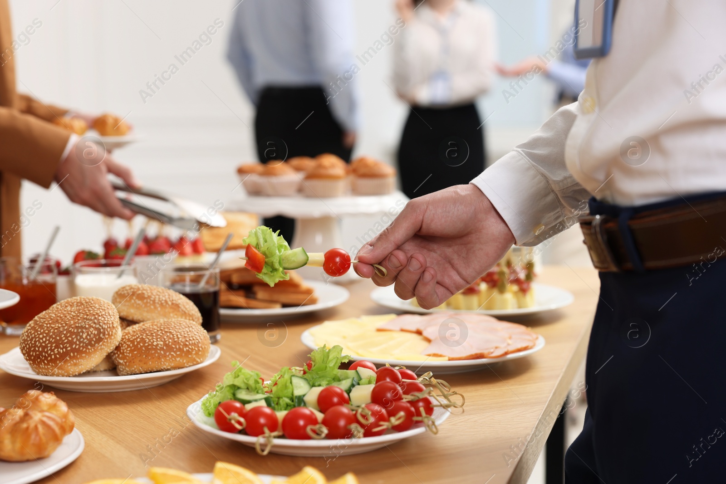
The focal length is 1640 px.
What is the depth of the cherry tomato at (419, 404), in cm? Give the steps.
Edge pixels: (412, 406), (431, 400)
Real span ≈ 1.8 cm
Span in pixels = √((431 − 412)² + (406 − 400)²) = 20 px
Distance from the camera = focal length × real span ÷ span in pixels = 1640 × 1.8 ÷ 20 = 147.6 cm
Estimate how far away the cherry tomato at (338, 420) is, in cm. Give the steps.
Edge pixels: (321, 422), (356, 422)
Real span ≈ 3.1 cm
Span in pixels = 356 − 321 = 35 px
Distance from the camera = focal length × real span ÷ span in pixels = 1640 × 3.1 ÷ 35 = 145.3 cm
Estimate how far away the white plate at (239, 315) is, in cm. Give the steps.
Edge pixels: (219, 314), (347, 289)
Real span ≈ 15.8 cm
Span in pixels = √((347 − 219)² + (314 − 289)²) = 130 px
Distance from the camera = focal length × real span ÷ span in pixels = 1640 × 15.8 ÷ 130 = 199.3 cm
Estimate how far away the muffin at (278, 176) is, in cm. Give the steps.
Edge pixels: (260, 178), (301, 178)
Real span ≈ 6.6 cm
Span in pixels = 301 − 260 = 41 px
Distance from the camera = focal length × real span ÷ span in pixels = 1640 × 6.6 ÷ 41 = 264.0 cm
